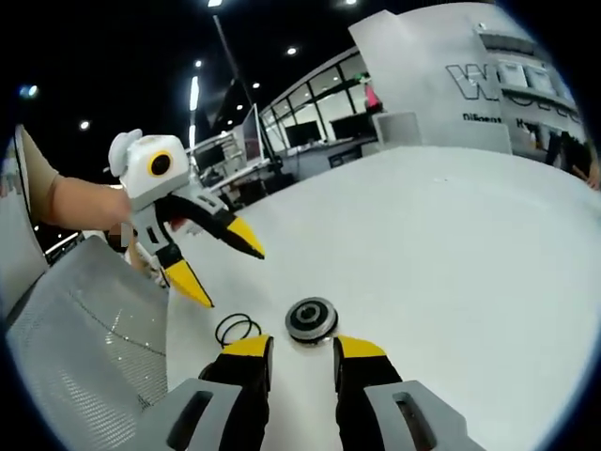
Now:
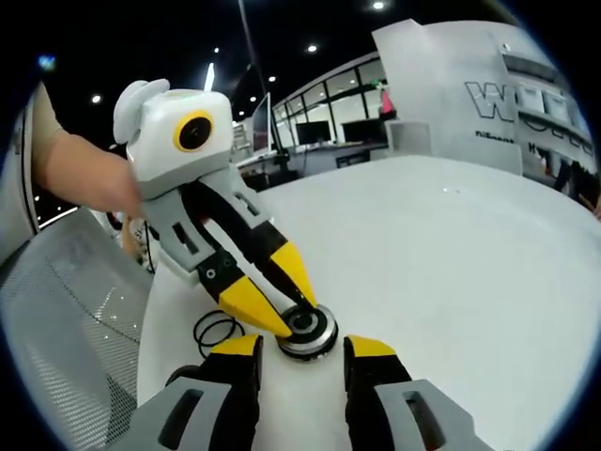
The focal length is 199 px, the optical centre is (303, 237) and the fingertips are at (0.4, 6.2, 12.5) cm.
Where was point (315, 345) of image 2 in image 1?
[319, 331]
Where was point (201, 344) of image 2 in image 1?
[223, 344]
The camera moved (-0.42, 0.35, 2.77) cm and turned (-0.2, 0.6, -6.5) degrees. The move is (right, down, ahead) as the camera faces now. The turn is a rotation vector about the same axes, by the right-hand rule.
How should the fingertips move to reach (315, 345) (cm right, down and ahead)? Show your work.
Match in image 1: (319, 331)
Lens distortion: too large to triangulate
Depth ≈ 10.7 cm
Right of the camera ≈ 0.8 cm
Down from the camera ≈ 6.5 cm
Offset = (right, down, depth) - fingertips = (0.8, 6.5, 10.7) - (0.4, 6.2, 12.5) = (0.4, 0.3, -1.8) cm
Between the fingers? yes
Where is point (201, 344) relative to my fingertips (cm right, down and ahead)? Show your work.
Match in image 1: (223, 344)
Lens distortion: too large to triangulate
Depth ≈ 13.7 cm
Right of the camera ≈ -8.7 cm
Down from the camera ≈ 9.2 cm
Offset = (right, down, depth) - fingertips = (-8.7, 9.2, 13.7) - (0.4, 6.2, 12.5) = (-9.1, 3.0, 1.2) cm
Between the fingers? no
